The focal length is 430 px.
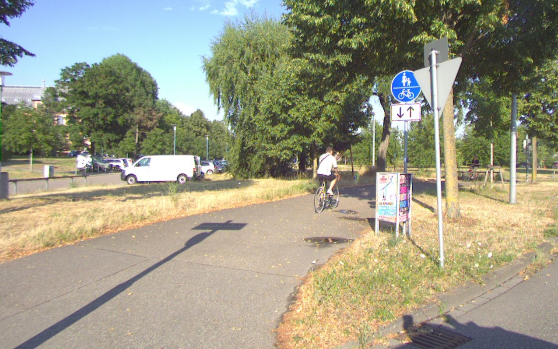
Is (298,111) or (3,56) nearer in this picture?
(3,56)

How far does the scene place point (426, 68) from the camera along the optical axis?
19.6 ft

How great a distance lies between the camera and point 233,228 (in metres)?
9.02

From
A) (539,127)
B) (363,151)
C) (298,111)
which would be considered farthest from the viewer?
(363,151)

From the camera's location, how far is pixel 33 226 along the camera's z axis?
8.72m

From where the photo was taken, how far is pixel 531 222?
9654 millimetres

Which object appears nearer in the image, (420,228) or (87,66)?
(420,228)

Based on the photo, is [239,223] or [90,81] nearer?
[239,223]

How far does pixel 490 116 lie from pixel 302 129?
371 inches

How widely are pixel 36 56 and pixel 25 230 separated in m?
4.29

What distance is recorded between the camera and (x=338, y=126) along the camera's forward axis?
2356cm

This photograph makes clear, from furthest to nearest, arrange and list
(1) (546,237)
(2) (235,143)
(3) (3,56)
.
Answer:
(2) (235,143)
(3) (3,56)
(1) (546,237)

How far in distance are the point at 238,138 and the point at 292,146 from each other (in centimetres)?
756

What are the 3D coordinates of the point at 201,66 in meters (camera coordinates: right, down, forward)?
(-4.88, -6.55, 27.52)

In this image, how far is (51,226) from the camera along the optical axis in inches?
331

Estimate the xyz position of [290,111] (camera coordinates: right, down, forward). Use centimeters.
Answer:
(61, -301, 2159)

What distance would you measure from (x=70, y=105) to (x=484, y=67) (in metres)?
67.4

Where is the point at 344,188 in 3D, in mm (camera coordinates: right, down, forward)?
(2950, 607, 19437)

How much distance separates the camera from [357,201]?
1437cm

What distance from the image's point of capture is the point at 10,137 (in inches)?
1401

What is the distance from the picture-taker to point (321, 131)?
22103 millimetres

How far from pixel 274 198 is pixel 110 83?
216ft

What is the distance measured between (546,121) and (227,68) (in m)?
18.7
